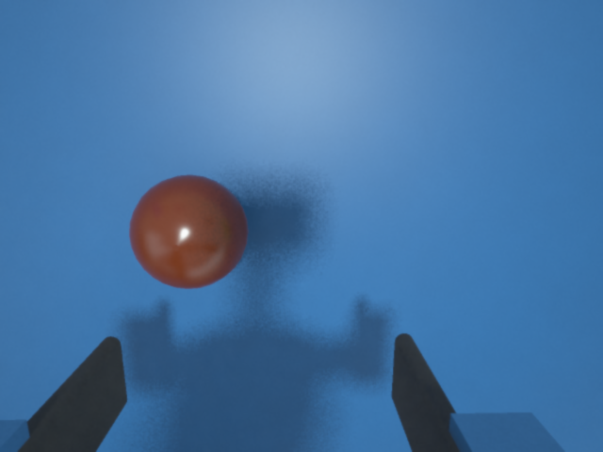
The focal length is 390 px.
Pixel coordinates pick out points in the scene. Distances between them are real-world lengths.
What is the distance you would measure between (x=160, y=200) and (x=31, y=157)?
0.221 ft

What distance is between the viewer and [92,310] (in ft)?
0.536

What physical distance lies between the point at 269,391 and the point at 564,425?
0.143m

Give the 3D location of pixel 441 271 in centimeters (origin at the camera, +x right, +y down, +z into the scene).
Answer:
(6.0, 2.0, 16.7)

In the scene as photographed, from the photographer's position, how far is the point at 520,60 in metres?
0.148

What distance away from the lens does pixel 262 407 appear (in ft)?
0.584

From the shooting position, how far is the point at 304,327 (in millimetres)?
170

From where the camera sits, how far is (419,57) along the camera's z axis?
0.146 m

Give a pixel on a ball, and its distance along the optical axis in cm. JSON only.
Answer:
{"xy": [188, 232], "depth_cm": 11.8}

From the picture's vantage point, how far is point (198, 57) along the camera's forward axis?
14.3 cm

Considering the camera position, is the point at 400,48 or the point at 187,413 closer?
the point at 400,48

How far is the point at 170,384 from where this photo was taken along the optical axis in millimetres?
173

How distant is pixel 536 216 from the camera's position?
0.163m

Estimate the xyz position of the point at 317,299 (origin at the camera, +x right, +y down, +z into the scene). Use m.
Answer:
(0.007, 0.032, 0.167)

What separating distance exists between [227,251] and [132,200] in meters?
0.054

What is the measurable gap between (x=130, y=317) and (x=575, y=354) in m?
0.200

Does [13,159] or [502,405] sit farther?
[502,405]
